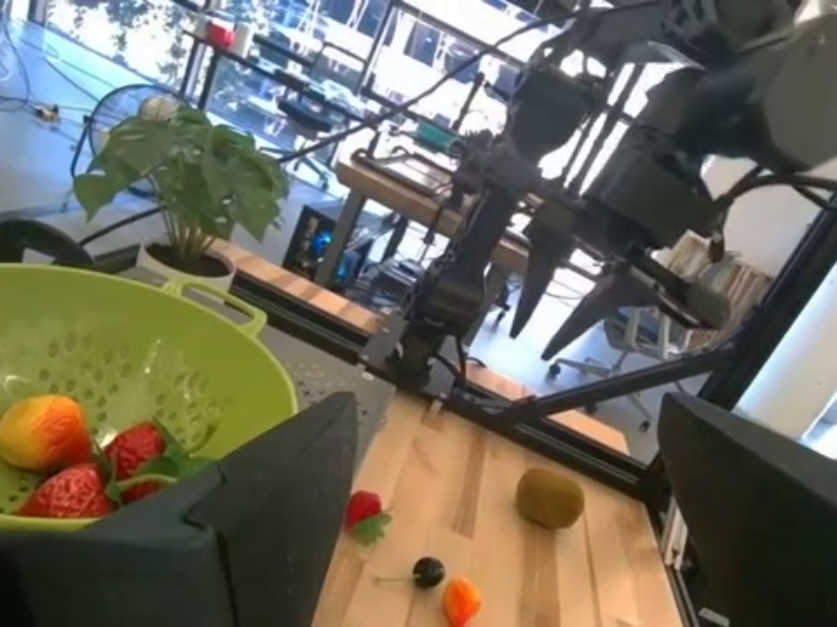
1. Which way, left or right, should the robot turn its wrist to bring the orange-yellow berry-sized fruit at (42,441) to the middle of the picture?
left
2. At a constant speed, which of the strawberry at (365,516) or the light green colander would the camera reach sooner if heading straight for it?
the light green colander
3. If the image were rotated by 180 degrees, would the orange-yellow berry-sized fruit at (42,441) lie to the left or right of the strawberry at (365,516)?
right
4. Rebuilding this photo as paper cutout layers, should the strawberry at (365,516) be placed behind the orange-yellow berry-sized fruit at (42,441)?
yes
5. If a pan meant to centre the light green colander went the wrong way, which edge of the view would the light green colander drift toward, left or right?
left
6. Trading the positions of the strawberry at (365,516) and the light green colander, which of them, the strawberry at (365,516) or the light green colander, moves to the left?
the strawberry
